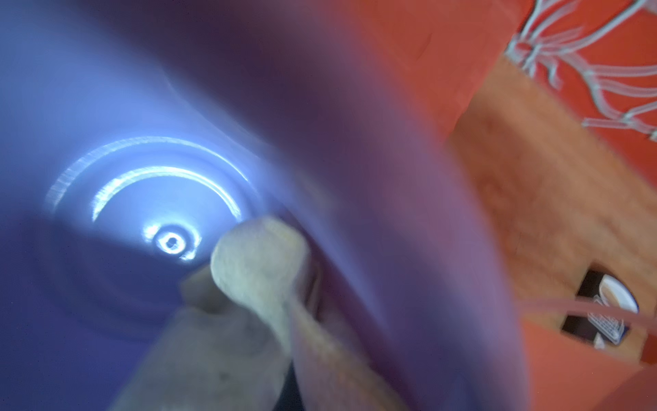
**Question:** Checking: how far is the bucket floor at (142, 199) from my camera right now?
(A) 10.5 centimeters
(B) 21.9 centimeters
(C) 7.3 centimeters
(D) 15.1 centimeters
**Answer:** A

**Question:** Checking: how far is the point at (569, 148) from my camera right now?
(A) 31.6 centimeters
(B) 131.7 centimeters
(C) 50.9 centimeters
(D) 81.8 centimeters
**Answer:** A

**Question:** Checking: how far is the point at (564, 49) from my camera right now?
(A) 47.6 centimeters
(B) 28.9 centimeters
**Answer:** B

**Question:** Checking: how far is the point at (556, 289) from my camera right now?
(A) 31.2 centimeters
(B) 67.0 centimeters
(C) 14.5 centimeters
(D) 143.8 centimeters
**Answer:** A

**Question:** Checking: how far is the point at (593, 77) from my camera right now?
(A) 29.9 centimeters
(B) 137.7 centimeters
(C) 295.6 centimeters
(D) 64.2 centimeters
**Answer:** A

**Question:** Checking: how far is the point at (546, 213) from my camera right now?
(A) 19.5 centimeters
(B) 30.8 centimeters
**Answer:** B

